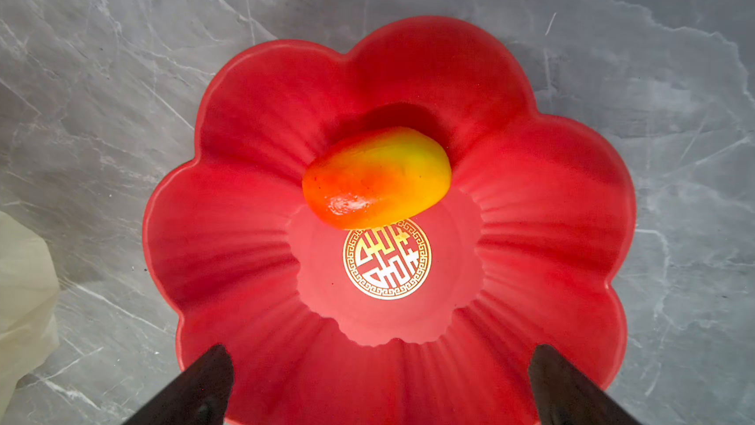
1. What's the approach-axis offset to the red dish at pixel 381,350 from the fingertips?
0.082 meters
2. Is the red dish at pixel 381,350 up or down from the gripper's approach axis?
down
